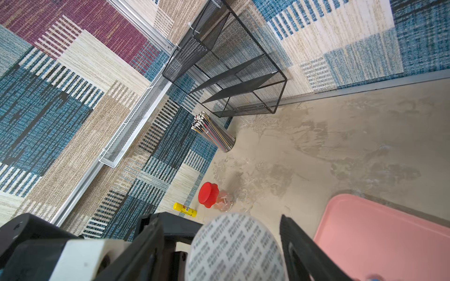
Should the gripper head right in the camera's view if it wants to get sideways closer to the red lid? no
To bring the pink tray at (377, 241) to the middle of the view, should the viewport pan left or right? right
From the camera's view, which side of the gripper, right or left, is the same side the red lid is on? left
